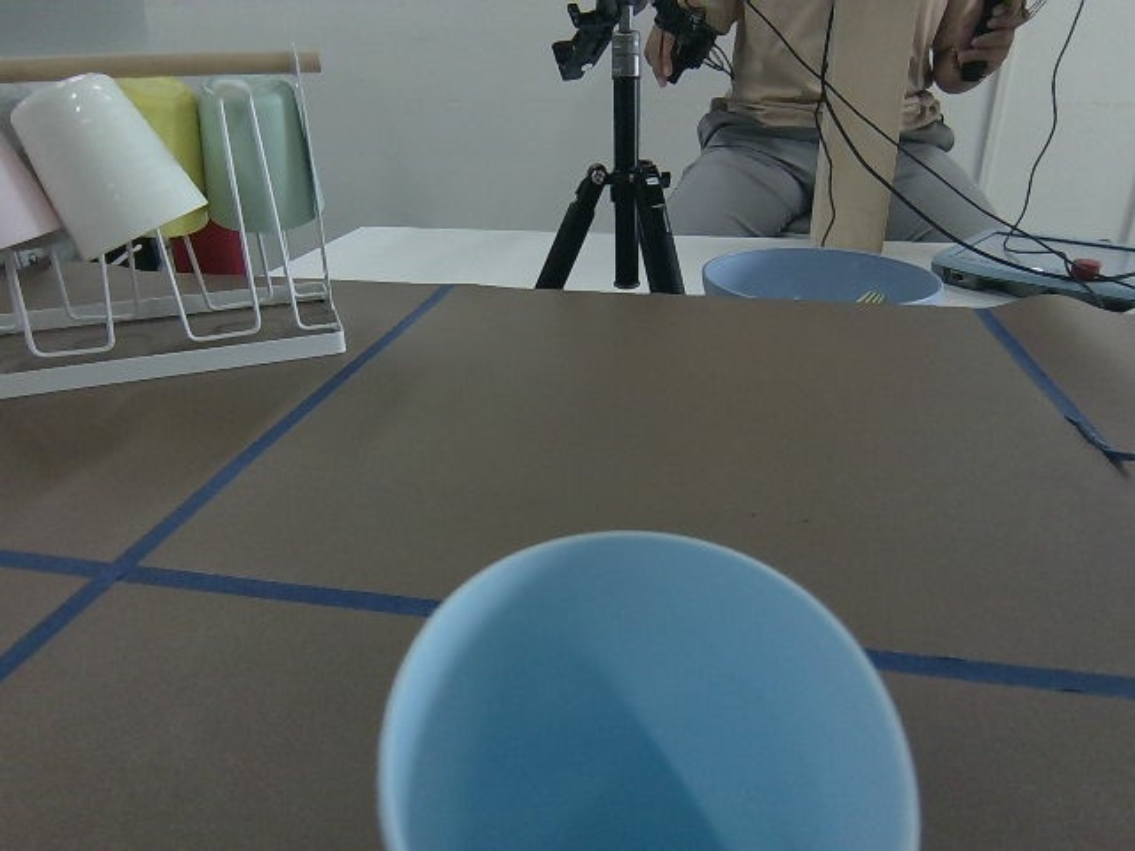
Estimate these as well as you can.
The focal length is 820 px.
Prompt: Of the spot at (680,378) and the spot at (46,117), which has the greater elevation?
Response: spot at (46,117)

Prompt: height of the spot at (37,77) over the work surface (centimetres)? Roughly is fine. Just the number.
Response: 16

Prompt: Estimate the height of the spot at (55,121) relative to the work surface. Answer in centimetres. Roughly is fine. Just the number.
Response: 14

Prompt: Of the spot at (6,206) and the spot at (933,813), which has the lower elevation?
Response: spot at (933,813)

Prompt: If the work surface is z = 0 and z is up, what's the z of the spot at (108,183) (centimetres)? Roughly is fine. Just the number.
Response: 11

